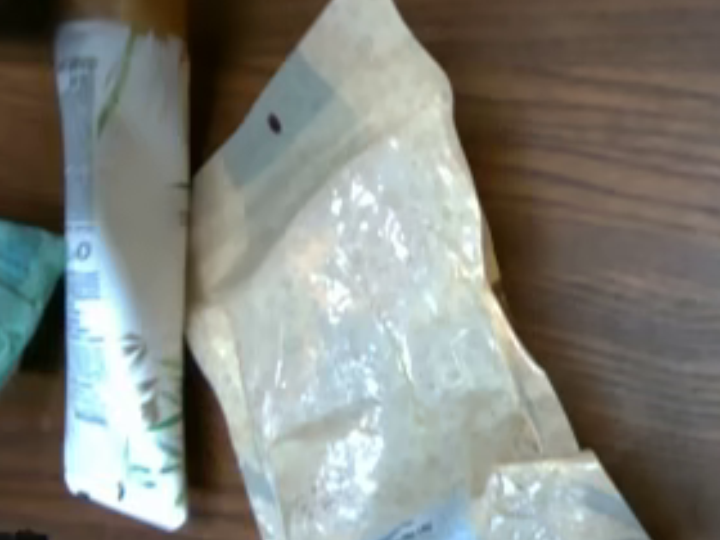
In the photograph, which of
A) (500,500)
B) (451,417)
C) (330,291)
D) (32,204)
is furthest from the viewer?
(32,204)

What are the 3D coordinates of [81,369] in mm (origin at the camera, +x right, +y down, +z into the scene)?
(-103, 37, 324)

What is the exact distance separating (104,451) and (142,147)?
0.379 feet

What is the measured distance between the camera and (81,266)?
32.2 cm

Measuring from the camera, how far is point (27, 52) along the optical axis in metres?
0.415

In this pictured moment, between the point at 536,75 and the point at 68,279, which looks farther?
the point at 68,279

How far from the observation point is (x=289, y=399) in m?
0.286

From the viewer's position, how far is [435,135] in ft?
0.873

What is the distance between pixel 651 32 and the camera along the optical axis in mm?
270

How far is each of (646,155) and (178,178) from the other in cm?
18.1

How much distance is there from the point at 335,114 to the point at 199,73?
9.5cm

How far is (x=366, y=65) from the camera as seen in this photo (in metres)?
0.280

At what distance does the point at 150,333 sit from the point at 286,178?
0.250ft

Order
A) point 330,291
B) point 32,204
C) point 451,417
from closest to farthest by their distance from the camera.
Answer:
point 451,417 < point 330,291 < point 32,204

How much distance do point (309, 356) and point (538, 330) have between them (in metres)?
0.078

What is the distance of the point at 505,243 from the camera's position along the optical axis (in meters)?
0.287

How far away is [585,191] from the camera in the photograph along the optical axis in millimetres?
275

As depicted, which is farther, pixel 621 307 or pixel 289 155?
pixel 289 155

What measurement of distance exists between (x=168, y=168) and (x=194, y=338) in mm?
67

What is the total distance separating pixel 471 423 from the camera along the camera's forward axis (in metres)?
0.253

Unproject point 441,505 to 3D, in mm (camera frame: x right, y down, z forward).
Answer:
(24, 69, 244)

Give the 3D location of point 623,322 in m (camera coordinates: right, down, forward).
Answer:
(0.086, 0.017, 0.264)

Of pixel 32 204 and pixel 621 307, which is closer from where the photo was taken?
pixel 621 307
